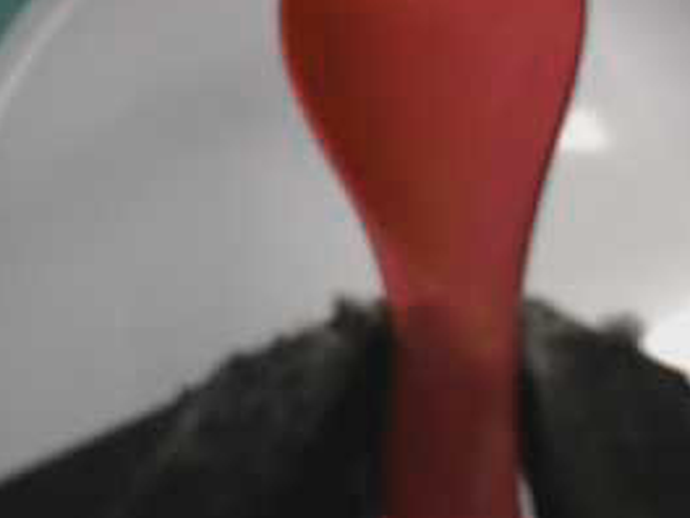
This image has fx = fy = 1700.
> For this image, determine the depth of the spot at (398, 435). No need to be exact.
around 16 cm
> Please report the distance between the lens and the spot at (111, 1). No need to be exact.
around 26 cm
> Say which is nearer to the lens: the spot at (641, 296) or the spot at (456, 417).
the spot at (456, 417)
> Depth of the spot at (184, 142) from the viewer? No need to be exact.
around 28 cm
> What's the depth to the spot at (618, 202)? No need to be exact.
around 28 cm
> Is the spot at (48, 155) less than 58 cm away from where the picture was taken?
yes
